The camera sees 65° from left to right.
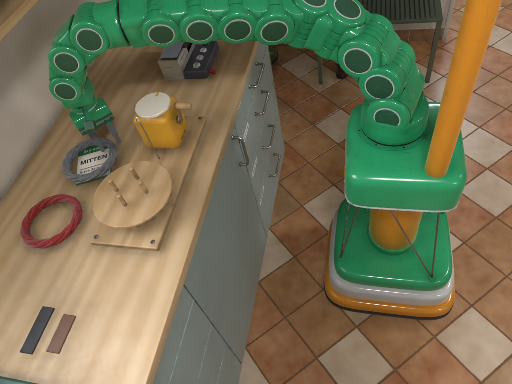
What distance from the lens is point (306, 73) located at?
2672 millimetres

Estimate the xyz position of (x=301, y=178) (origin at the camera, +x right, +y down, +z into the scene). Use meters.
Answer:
(0.242, -0.072, 2.146)

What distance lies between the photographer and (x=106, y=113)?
1.055m

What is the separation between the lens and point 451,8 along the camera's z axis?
8.087 feet

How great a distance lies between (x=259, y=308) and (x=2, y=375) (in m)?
1.082

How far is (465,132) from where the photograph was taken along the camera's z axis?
84.60 inches

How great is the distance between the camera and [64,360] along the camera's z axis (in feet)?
2.675

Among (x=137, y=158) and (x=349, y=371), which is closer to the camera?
(x=137, y=158)

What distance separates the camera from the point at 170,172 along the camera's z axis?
1.060 metres

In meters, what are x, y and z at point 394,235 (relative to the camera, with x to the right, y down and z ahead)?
(0.473, 0.148, 1.376)

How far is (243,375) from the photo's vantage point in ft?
5.241

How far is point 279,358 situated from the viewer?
1614 mm

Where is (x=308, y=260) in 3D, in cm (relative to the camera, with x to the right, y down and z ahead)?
(24.1, 31.5, 185.1)

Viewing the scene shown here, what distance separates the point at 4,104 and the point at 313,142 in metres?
1.553

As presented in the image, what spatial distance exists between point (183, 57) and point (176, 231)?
0.631 m

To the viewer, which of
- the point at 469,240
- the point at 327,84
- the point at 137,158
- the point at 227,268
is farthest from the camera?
the point at 327,84

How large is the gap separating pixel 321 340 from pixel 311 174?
869 mm

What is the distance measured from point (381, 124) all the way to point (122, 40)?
63.3 cm

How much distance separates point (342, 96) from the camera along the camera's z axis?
8.134 ft

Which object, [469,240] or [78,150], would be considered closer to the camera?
[78,150]

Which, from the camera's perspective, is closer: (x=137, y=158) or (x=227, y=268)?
(x=137, y=158)

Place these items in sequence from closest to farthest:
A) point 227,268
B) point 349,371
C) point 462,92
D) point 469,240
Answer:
point 462,92
point 227,268
point 349,371
point 469,240

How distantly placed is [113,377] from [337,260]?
0.931 meters
